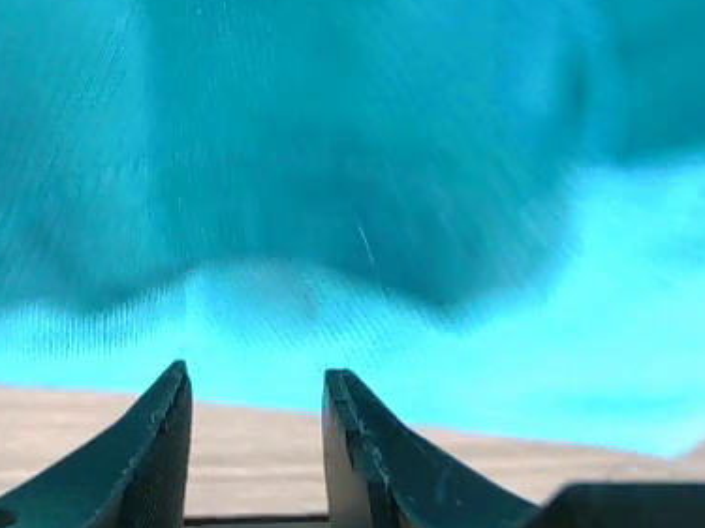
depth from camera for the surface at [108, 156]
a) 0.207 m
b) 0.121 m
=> b
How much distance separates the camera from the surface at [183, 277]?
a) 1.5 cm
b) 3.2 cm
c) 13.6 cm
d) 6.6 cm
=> c
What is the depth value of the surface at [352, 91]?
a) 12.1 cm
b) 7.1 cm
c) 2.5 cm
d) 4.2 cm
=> a
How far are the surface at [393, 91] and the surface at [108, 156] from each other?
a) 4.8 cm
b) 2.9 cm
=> a
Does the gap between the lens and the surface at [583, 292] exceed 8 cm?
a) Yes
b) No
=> a
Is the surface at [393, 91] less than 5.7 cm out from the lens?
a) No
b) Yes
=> a
